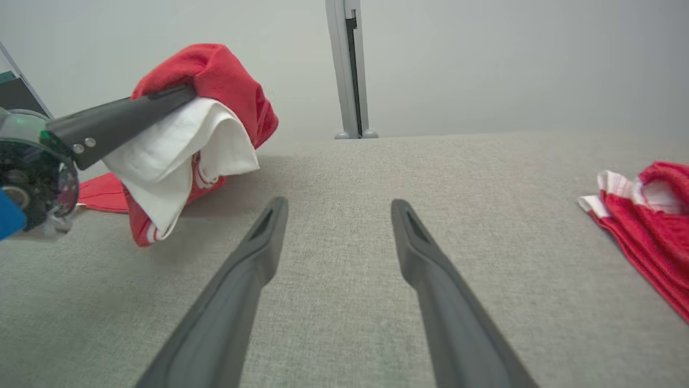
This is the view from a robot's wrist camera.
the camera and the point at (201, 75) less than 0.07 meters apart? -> no
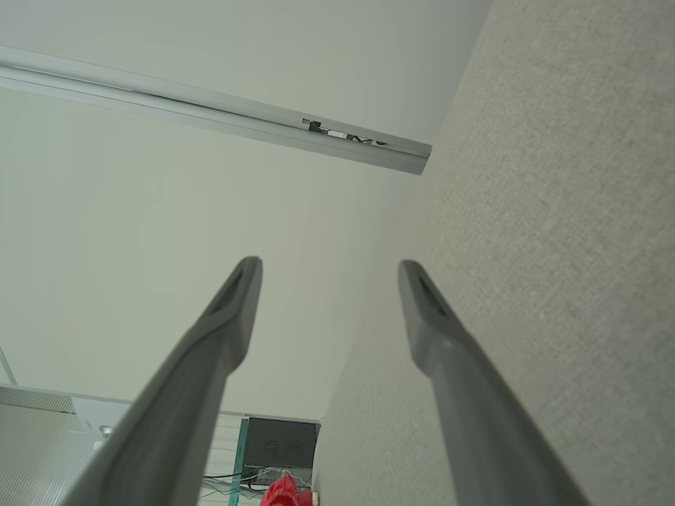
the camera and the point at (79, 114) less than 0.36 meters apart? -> no
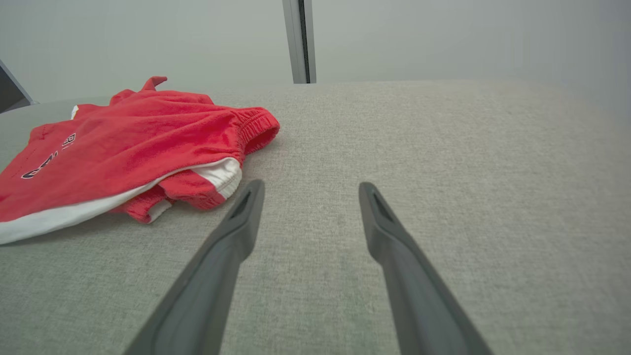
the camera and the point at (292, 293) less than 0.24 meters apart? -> yes
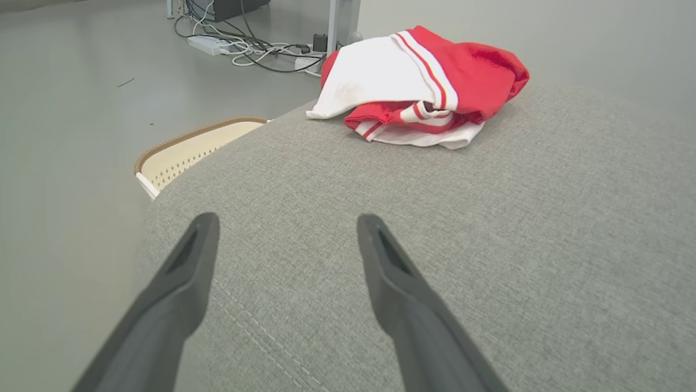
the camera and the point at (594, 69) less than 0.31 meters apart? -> no
